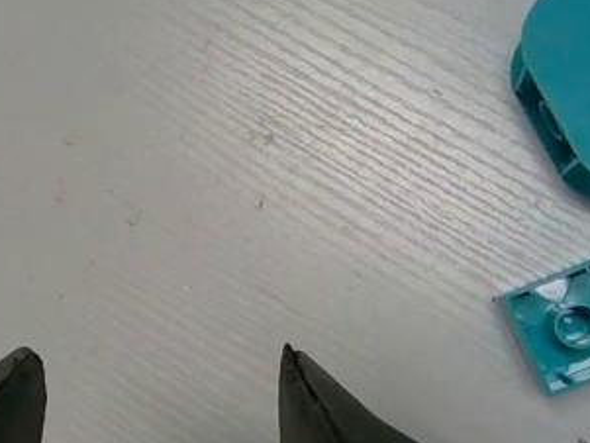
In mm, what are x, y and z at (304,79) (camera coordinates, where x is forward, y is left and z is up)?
(270, -3, 48)

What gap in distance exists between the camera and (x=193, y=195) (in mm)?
272

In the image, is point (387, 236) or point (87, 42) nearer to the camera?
point (387, 236)

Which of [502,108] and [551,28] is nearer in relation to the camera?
[551,28]

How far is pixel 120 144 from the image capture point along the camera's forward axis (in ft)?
0.916

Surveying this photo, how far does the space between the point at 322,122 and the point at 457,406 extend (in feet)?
0.340

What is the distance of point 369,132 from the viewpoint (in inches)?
10.40

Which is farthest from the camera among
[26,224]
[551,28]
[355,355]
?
[26,224]

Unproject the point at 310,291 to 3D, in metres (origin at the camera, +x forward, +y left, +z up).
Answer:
(0.262, -0.005, -0.024)

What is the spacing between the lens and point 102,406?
0.886ft

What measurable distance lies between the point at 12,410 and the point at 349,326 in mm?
155

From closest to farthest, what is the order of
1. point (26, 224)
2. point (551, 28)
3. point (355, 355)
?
point (551, 28) < point (355, 355) < point (26, 224)

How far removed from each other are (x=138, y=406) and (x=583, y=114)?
6.70 inches

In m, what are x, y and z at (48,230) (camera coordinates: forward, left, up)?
(0.281, 0.093, -0.003)

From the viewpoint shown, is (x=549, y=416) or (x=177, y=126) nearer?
(x=549, y=416)

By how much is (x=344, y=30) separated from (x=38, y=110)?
0.383ft

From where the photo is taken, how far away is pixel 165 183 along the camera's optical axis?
27.5cm

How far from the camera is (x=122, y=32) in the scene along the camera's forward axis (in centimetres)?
28.4

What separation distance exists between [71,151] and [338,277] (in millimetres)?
110

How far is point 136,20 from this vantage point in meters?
0.283

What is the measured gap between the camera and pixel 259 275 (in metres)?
0.266

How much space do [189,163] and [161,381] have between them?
0.078m

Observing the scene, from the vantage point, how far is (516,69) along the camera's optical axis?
0.249 m
